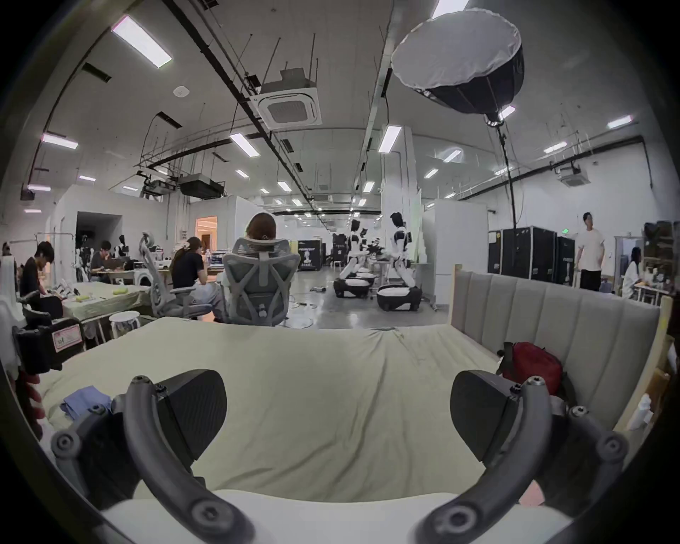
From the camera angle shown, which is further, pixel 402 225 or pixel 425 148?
pixel 425 148

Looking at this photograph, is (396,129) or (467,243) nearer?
(467,243)

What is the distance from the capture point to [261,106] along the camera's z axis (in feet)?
7.507

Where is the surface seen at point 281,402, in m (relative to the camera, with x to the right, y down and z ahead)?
(-0.174, 0.389, 0.505)

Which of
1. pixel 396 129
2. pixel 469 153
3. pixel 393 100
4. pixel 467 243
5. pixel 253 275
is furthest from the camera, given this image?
pixel 469 153

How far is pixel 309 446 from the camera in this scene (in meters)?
0.352

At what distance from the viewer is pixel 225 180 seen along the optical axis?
644.9 cm

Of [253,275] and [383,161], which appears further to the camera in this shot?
[383,161]

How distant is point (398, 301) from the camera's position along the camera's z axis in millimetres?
2939

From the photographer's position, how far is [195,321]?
1.087 m

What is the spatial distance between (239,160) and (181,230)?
11.243 feet

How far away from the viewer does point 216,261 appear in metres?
2.136

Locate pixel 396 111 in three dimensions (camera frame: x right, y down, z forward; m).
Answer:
(1.622, -4.617, 4.420)

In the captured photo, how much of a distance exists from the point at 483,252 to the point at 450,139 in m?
5.243

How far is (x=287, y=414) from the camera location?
46.0cm

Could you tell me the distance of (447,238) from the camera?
288.7 centimetres

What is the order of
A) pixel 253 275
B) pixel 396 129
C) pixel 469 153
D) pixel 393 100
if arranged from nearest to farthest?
pixel 253 275 < pixel 396 129 < pixel 393 100 < pixel 469 153

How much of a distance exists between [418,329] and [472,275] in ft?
1.418

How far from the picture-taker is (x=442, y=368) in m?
0.664

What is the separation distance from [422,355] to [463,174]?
28.230 feet

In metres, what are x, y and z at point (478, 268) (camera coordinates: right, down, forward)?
(2.288, -0.055, 2.840)

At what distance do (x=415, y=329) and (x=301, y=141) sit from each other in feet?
24.089

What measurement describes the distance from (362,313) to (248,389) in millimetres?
2524
